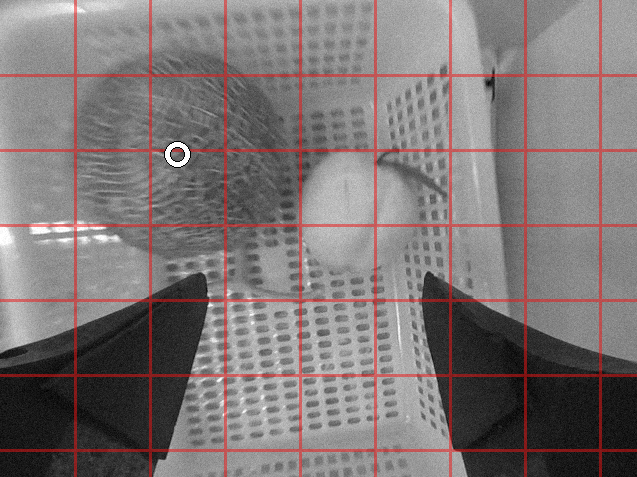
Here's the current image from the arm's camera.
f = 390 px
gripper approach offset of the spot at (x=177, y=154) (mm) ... 67
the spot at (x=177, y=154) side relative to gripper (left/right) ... left
